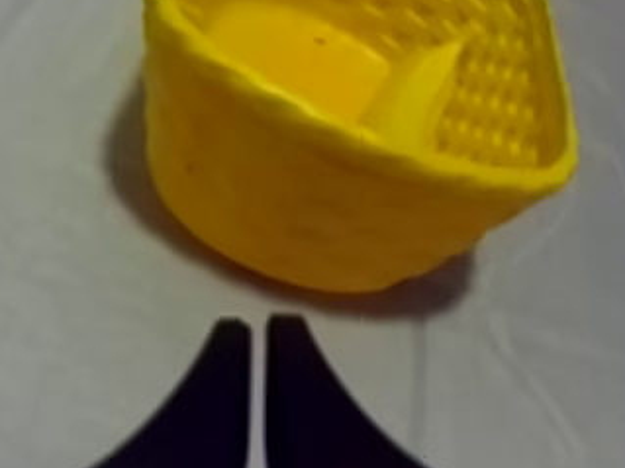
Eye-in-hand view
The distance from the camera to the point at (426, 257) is 30.2cm.
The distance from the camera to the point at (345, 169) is 24.5cm.
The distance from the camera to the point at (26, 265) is 28.2cm.
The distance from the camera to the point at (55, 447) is 24.6cm.
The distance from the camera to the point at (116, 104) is 34.9cm.
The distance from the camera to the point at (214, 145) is 25.9cm.
